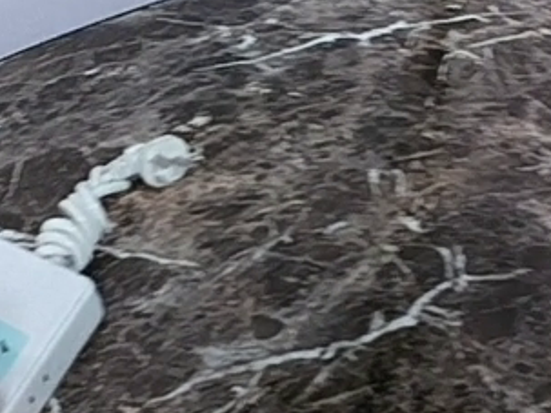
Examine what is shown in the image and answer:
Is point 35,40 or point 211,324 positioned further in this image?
point 35,40

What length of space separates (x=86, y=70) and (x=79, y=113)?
0.057m

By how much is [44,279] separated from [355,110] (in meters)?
0.251

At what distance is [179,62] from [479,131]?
0.776 feet

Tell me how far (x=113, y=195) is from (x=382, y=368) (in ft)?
0.645

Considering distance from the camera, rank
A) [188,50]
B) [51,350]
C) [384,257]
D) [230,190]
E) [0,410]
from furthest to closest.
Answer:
[188,50] → [230,190] → [384,257] → [51,350] → [0,410]

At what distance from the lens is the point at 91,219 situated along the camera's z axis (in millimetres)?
339

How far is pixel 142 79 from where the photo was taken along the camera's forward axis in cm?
46.8

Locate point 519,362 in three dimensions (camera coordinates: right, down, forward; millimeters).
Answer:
(131, 84, 310)

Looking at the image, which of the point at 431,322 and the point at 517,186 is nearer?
the point at 431,322

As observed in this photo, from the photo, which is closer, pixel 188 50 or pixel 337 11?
pixel 188 50

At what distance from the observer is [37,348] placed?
27.7cm

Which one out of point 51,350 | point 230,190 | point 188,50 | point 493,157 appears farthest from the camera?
point 188,50

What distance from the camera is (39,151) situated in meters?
0.413

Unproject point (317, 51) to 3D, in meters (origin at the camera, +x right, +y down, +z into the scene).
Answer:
(0.033, -0.126, 0.499)

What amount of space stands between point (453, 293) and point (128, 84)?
0.932 ft

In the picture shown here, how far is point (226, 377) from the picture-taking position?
0.304 m

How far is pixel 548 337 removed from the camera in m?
0.321

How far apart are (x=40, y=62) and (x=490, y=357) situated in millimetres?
405

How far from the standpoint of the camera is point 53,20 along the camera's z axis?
52.5cm

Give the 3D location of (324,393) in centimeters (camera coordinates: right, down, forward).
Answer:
(2.4, 9.3, 29.9)

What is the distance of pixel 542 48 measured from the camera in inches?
20.69

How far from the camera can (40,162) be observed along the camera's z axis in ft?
1.330
